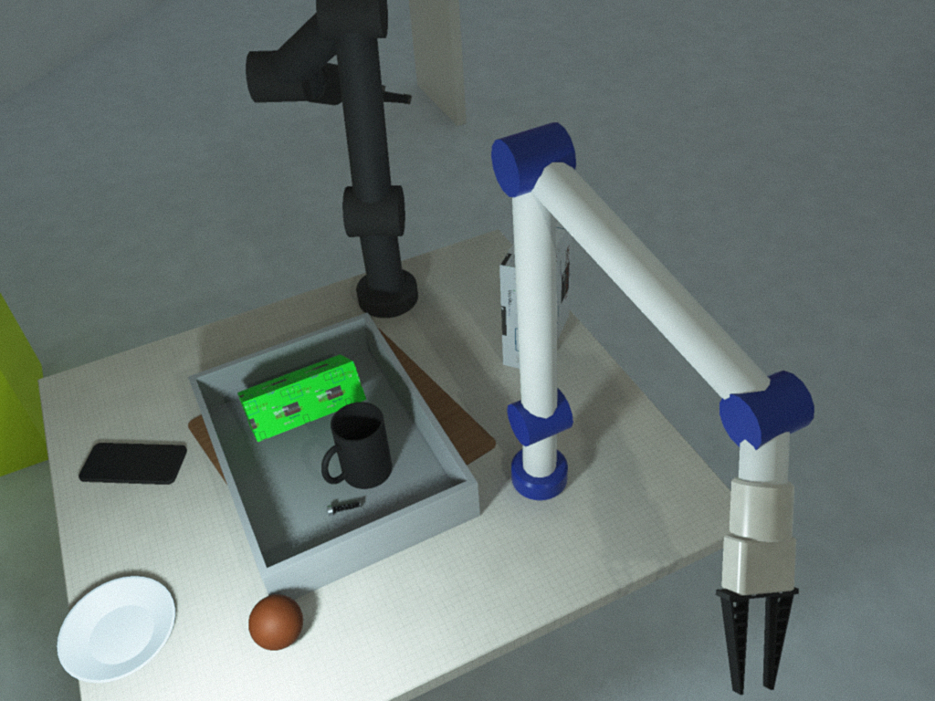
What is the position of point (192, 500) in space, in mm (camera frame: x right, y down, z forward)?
(-401, 219, 1221)

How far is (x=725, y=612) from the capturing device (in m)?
0.826

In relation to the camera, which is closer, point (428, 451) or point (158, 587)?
point (158, 587)

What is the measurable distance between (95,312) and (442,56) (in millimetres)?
1582

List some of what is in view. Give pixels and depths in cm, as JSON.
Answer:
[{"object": "bolt", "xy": [341, 507], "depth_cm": 117.8}, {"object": "ball", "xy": [275, 622], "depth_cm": 100.5}]

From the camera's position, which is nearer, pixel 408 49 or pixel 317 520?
pixel 317 520

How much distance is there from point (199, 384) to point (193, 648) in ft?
1.362

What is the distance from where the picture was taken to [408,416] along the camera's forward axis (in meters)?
1.311

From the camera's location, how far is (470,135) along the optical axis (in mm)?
3257

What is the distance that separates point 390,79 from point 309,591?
9.682 ft

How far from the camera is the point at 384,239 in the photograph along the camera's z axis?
4.589 feet

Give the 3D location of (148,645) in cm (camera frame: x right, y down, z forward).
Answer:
(-40.1, 37.1, 105.2)

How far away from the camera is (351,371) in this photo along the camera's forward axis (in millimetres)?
1259

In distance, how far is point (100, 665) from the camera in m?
1.036

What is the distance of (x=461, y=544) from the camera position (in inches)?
44.97

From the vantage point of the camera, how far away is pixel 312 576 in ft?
3.544

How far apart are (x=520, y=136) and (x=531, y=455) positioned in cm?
47.0
